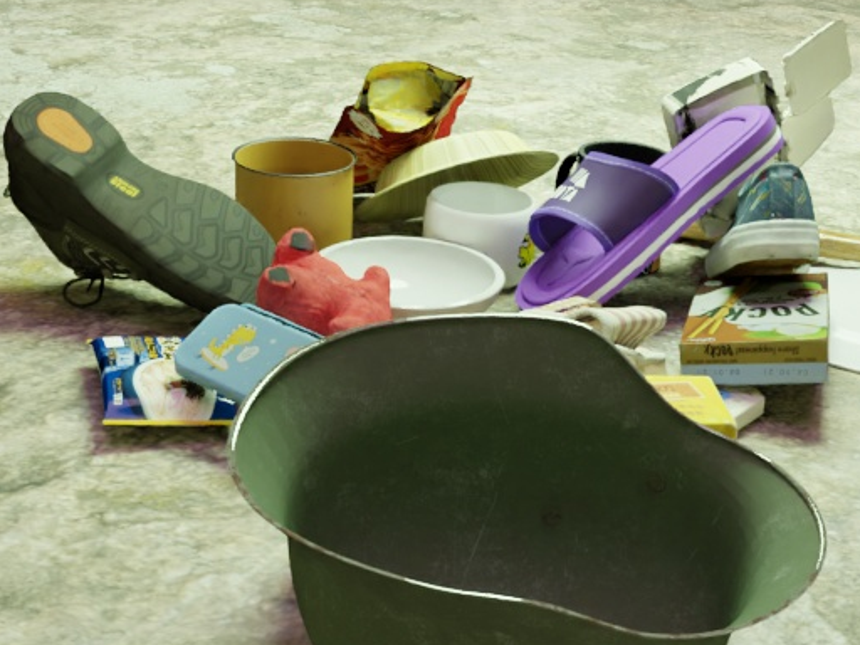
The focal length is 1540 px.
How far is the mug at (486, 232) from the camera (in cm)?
129.3
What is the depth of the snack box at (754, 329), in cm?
115.0
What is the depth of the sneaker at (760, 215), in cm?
124.1
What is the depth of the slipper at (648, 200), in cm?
122.0
